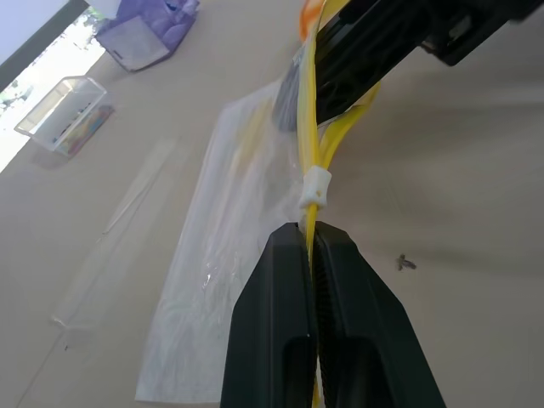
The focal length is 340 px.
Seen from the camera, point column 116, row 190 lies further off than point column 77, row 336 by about 7.9 centimetres.
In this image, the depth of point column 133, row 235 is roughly 24.8 centimetres.
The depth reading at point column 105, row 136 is 38.3 centimetres.
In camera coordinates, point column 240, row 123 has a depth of 25.4 centimetres.
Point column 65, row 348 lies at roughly 21.7 centimetres from the camera.
